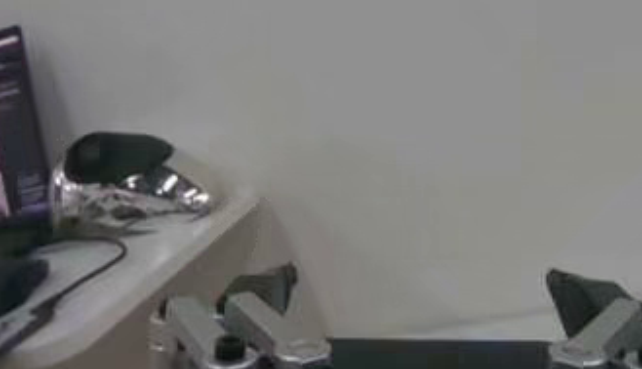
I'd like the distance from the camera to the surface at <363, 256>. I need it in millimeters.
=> Around 776 millimeters.
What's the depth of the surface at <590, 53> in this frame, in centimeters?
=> Around 62.9 centimeters.
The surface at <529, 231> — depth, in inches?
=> Around 27.6 inches.
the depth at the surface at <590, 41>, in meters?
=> Around 0.626 meters.
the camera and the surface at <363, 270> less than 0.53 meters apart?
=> No.
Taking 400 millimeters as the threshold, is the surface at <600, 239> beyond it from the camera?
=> Yes.
